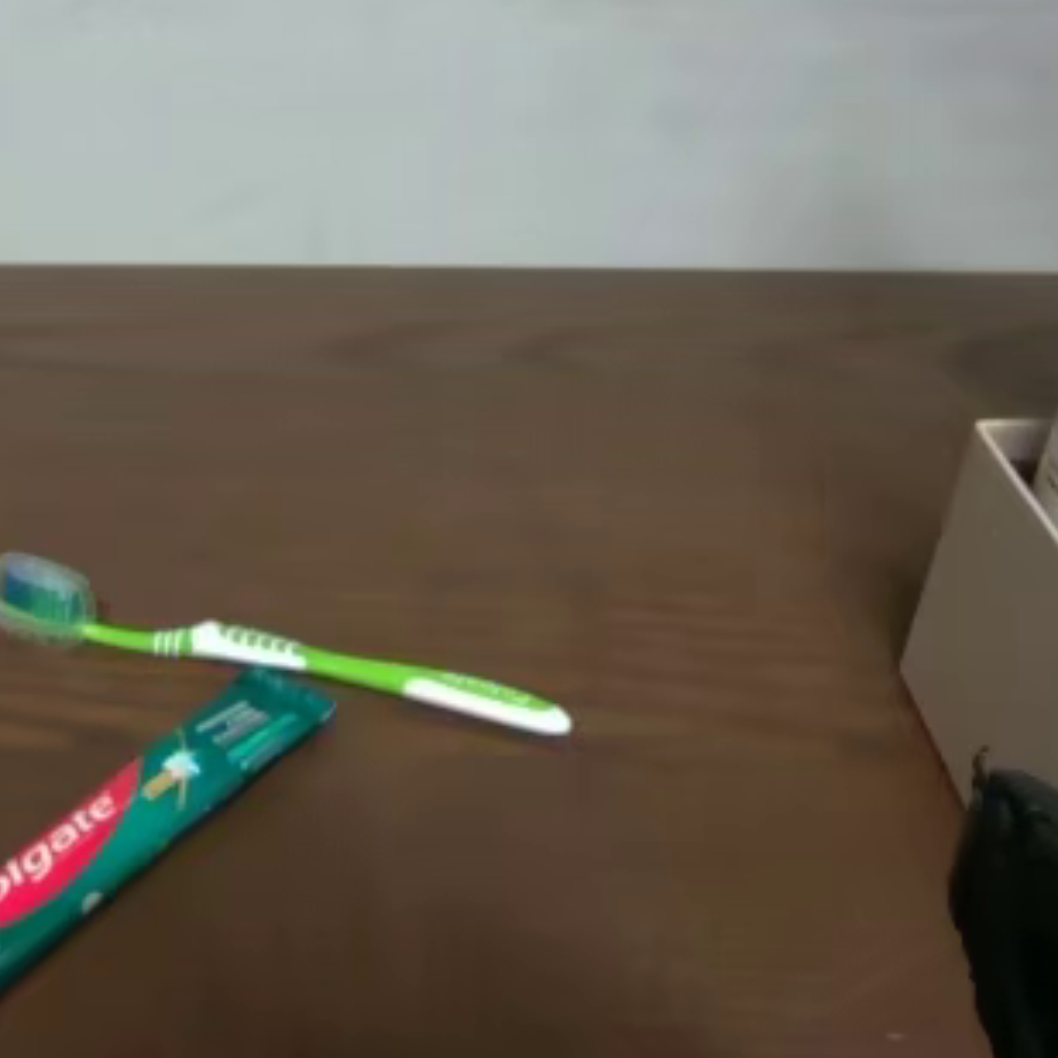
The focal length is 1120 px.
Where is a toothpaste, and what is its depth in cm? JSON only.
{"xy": [5, 922], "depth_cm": 25.5}
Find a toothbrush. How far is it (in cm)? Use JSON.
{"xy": [36, 592], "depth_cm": 35.6}
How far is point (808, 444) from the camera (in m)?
0.464
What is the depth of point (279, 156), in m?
0.591
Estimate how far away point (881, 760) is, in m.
0.320
